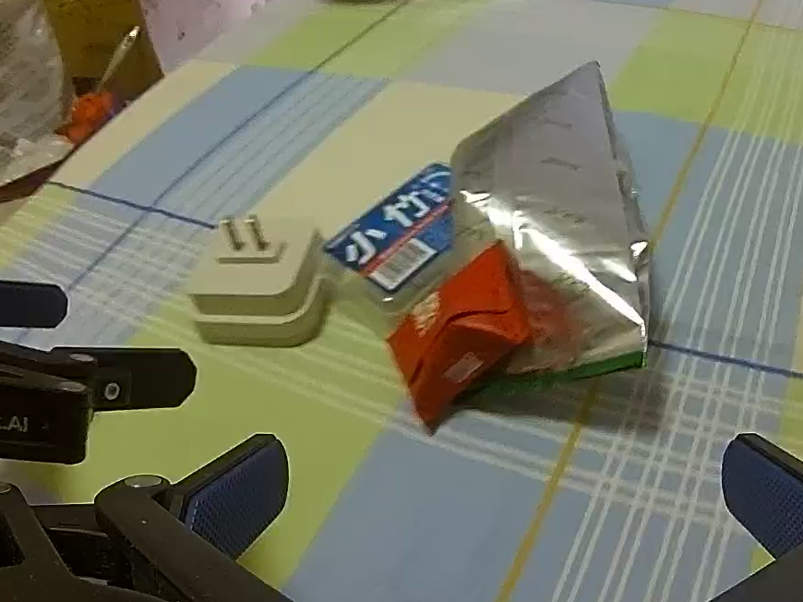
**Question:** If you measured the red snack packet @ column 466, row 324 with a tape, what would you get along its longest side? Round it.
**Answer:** 6 centimeters

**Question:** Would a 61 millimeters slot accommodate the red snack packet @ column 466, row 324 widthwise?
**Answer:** yes

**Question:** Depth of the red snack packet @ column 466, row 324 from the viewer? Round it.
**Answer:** 25 centimeters

